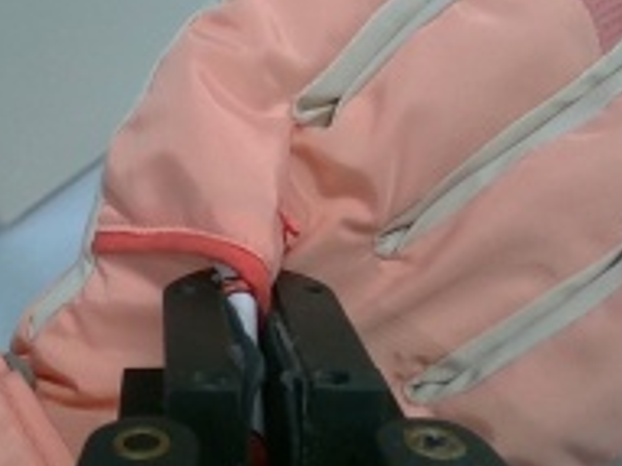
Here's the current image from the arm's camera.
In camera coordinates, the point at (519, 412) has a depth of 10.0 cm.
Judging by eye, the point at (258, 66) is 9.8 cm from the camera.
From the point at (395, 57) to the point at (480, 164) it is 1.9 cm.
The point at (395, 154) lies at a distance from the point at (519, 412) of about 3.9 cm.
The distance from the camera to the point at (480, 164) is 10.8 cm.
Checking the point at (516, 314) against the point at (30, 298), the farther from the camera turns out to be the point at (30, 298).
distance from the point at (258, 66) to the point at (516, 314) is roughly 4.9 cm
Along the camera's viewing axis, the point at (395, 154) is 10.2 cm out.
